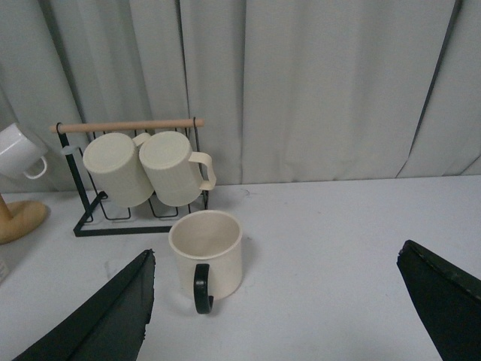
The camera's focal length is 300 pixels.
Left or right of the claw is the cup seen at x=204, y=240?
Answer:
Measured against the claw, the cup seen at x=204, y=240 lies left.
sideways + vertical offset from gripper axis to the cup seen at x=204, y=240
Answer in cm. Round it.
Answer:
The in-plane displacement from the gripper axis to the cup seen at x=204, y=240 amounts to 6 centimeters to the left and 23 centimeters down.
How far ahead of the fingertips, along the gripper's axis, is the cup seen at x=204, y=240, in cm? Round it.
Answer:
Along the tool axis, the cup seen at x=204, y=240 sits beyond the tool tip by 27 centimeters.
